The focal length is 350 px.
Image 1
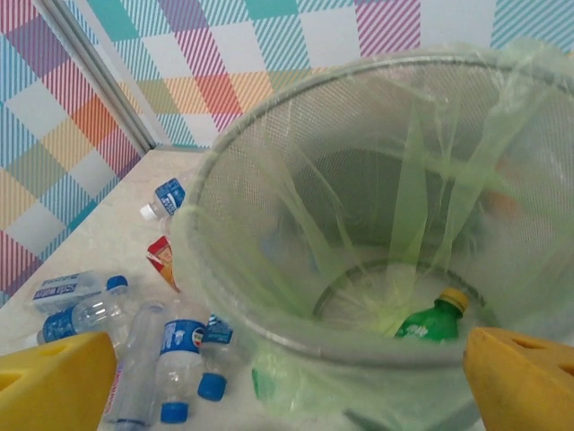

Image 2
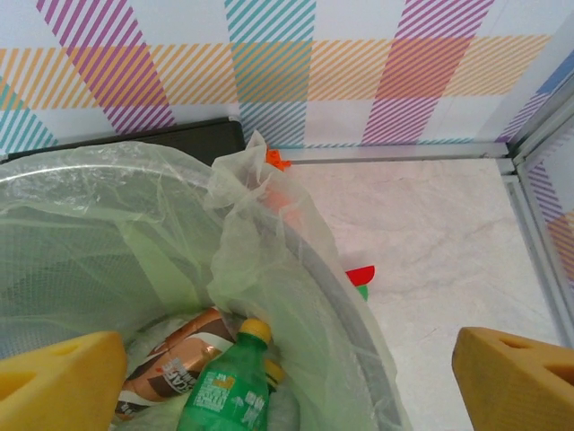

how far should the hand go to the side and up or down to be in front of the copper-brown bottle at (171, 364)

left: 108 mm, then down: 200 mm

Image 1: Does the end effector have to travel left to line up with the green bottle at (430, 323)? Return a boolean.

false

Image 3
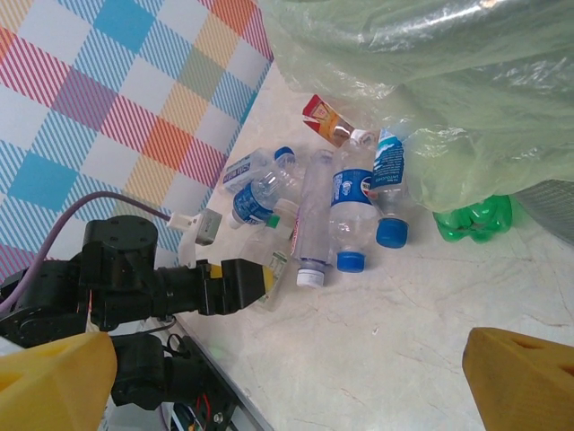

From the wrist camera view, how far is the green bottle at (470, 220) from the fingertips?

around 258 mm

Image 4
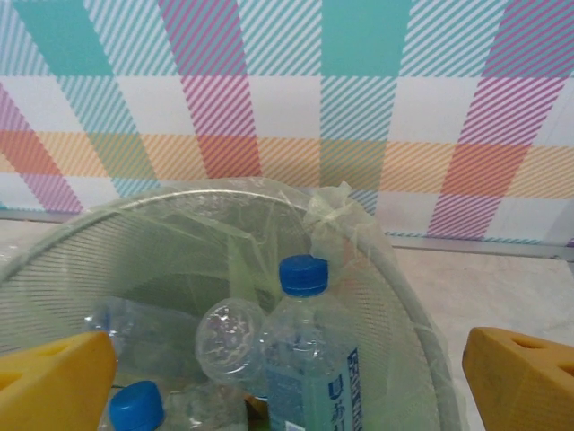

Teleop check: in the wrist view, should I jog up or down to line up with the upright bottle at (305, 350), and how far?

down: 101 mm

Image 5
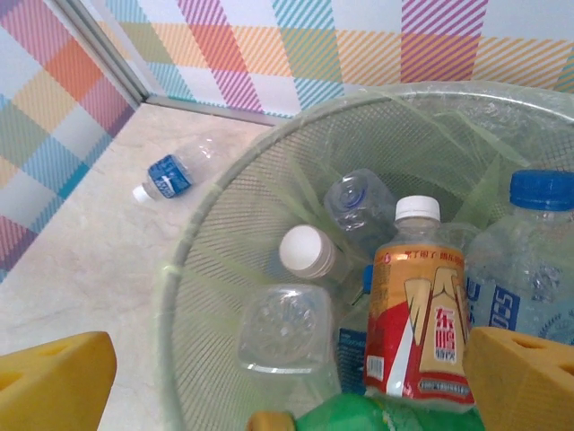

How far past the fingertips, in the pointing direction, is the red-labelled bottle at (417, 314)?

around 92 mm

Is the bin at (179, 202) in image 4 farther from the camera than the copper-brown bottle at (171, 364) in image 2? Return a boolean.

false

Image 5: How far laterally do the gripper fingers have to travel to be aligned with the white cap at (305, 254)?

right: 15 mm

